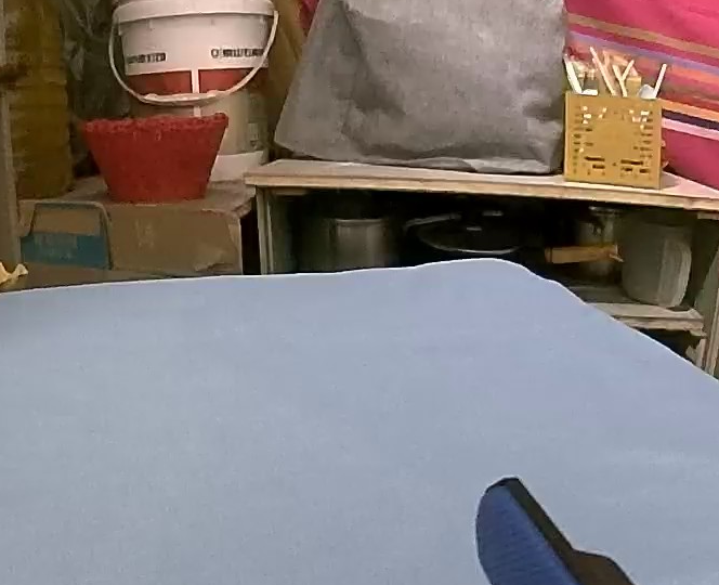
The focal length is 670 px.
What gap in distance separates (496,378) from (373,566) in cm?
20.6

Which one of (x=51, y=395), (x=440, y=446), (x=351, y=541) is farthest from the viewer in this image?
(x=51, y=395)

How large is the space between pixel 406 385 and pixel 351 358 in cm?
5.8

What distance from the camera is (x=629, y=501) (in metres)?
0.307

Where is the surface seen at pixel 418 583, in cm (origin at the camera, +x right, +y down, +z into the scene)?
(2.9, 11.7, 25.5)

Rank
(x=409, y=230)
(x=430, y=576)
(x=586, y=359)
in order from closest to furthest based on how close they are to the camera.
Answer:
(x=430, y=576) < (x=586, y=359) < (x=409, y=230)

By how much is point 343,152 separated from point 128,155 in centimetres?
38.5

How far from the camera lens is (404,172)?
0.992 metres

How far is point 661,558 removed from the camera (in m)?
0.262

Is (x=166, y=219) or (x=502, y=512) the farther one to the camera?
(x=166, y=219)

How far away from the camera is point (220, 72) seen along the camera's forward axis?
1092 mm

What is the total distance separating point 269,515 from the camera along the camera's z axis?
297 mm

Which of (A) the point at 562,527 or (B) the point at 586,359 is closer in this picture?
(A) the point at 562,527

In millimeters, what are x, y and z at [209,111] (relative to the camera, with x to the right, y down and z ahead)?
(-251, -315, 1102)

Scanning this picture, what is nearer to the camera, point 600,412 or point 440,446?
point 440,446

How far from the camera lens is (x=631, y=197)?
0.903 m

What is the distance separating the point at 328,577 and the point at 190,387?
20.2cm

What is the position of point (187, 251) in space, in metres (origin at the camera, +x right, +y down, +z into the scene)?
(-0.229, -0.055, 0.874)

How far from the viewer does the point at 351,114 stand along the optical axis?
1.110 m

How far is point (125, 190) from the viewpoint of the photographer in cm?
93.1

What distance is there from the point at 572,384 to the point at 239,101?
873mm

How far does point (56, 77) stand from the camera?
1.020 meters

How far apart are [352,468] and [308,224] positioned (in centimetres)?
77.9
